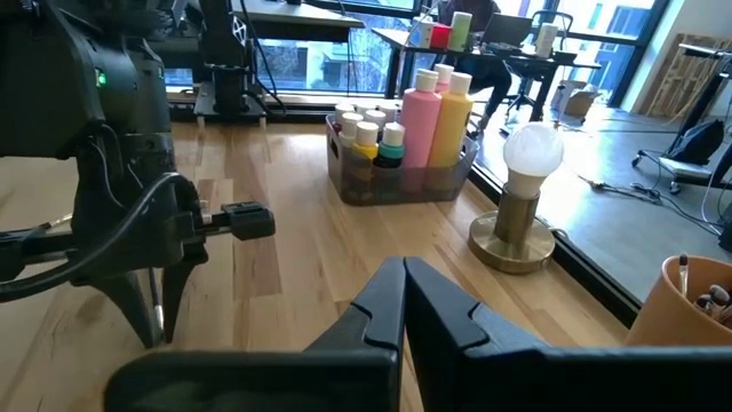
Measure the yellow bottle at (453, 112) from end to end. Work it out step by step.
Actual size: about 12.4 cm
Edges: (443, 166), (462, 73)
Apparent size = sqrt((462 - 443)^2 + (166 - 73)^2) = 95 px
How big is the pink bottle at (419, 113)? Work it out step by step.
Actual size: about 12.4 cm
Edges: (415, 167), (424, 70)
Apparent size = sqrt((424 - 415)^2 + (167 - 70)^2) = 97 px
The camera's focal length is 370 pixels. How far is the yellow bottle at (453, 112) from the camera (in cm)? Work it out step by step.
Depth = focal length * actual size / apparent size = 370 * 12.4 / 95 = 48.3 cm
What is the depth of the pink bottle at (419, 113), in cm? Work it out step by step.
Depth = focal length * actual size / apparent size = 370 * 12.4 / 97 = 47.3 cm
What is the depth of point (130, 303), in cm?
25.9
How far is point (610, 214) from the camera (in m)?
2.387
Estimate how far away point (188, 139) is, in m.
0.602
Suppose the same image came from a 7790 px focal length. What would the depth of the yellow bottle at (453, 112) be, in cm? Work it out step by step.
Depth = focal length * actual size / apparent size = 7790 * 12.4 / 95 = 1016.8 cm
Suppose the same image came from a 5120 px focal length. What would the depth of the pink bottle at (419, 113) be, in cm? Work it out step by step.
Depth = focal length * actual size / apparent size = 5120 * 12.4 / 97 = 654.5 cm
